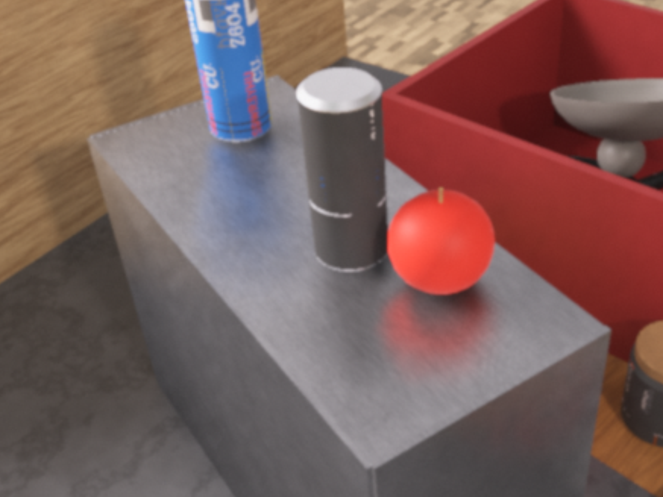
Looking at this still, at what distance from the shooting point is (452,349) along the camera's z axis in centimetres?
55.7

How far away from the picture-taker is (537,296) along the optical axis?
58.9 centimetres

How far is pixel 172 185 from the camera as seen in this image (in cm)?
72.7

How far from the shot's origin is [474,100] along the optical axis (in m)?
1.137

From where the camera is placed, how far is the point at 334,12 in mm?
1511

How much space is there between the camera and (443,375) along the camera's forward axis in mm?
540

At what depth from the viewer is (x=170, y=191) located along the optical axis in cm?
72.0

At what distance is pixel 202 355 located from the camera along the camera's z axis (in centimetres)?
73.6

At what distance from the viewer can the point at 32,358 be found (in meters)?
1.031
